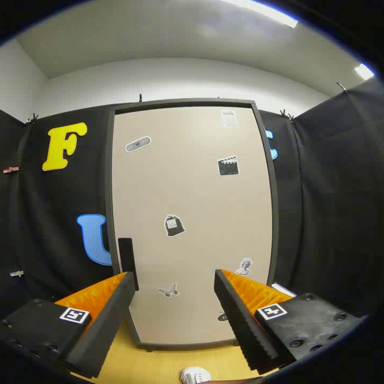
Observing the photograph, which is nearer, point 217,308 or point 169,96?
point 217,308

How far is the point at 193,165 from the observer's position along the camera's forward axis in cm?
35.0

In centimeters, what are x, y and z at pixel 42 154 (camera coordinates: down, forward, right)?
(-24.6, 66.3, -79.6)

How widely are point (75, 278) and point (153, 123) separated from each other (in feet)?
2.801

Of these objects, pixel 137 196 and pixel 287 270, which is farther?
pixel 287 270

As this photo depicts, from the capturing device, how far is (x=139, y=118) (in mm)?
359

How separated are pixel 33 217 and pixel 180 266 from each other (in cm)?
81.2

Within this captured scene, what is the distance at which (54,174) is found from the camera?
26.46 inches

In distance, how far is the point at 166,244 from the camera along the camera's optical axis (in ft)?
1.084

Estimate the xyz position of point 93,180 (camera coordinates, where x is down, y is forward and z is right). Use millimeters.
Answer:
(-63, 714, -454)

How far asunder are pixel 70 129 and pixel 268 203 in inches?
38.84

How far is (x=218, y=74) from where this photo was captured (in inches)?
41.39

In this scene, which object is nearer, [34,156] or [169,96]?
[34,156]

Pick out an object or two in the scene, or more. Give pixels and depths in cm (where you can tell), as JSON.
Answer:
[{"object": "bright light strip", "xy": [262, 11]}, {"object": "pale wooden floor", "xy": [157, 362]}, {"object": "shoe cabinet door", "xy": [193, 224], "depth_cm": 33.7}, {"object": "plain white wall", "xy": [174, 79], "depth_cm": 97.9}]

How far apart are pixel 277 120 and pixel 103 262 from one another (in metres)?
1.387

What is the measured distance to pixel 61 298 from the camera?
0.560 metres

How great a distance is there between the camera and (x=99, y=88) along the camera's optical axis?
873 millimetres

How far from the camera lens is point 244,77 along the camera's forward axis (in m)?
1.083
